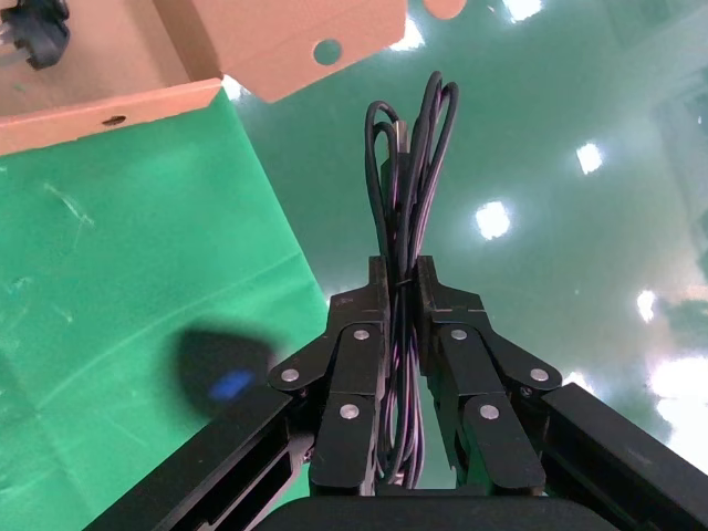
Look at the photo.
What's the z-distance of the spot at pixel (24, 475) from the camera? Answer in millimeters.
Depth: 344 mm.
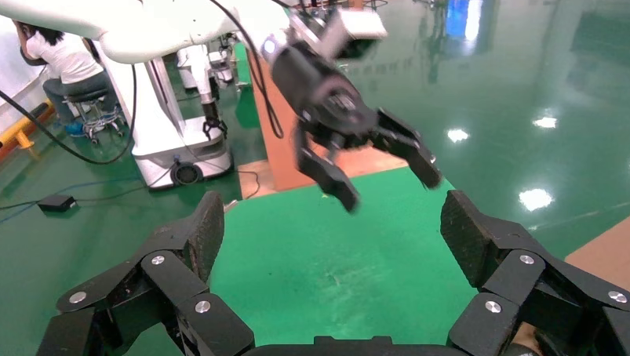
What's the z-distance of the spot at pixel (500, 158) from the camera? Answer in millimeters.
Depth: 1922 mm.
